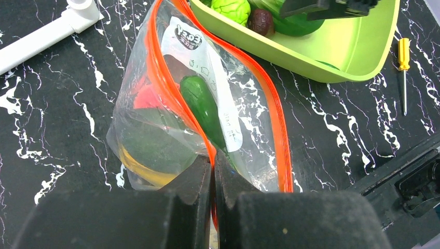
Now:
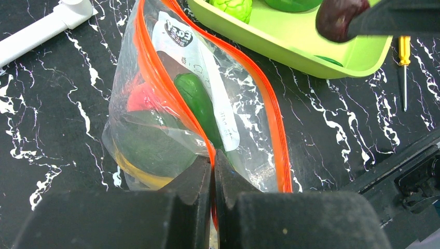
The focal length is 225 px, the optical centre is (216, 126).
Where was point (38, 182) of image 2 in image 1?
[43, 181]
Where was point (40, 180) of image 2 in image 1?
[45, 179]
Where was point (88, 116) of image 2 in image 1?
[93, 118]
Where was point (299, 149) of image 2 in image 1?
[300, 152]
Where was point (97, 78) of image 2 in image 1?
[102, 80]
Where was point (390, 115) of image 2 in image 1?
[391, 120]
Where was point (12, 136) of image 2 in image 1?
[18, 136]
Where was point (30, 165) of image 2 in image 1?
[35, 165]
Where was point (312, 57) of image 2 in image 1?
[312, 62]
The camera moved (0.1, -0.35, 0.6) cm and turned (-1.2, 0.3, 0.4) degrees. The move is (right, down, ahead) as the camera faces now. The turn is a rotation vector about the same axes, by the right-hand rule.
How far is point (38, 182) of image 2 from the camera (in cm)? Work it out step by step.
In image 1: (43, 181)
Lens distortion: small
With the camera's turn undone = (43, 181) rotated by (1.2, -0.3, -0.4) degrees = (42, 177)
Parallax in y = 177 - 182 = -5 px, too small to triangulate
Depth: about 30.6 cm
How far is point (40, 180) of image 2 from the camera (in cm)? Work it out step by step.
In image 1: (45, 179)
Lens distortion: small
With the camera's turn undone = (45, 179) rotated by (1.2, -0.3, -0.4) degrees = (44, 175)
Parallax in y = 175 - 180 = -5 px, too small to triangulate
Depth: about 30.6 cm
